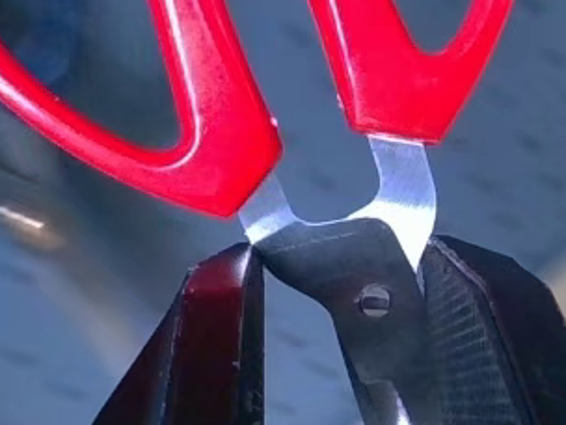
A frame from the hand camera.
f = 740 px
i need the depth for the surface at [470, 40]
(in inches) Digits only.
3.6

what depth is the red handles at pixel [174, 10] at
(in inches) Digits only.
3.5

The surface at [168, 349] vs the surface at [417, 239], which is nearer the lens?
surface at [168, 349]

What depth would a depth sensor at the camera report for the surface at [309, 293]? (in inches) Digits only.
3.9

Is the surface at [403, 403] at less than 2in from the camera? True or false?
false

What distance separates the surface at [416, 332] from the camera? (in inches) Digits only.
3.9

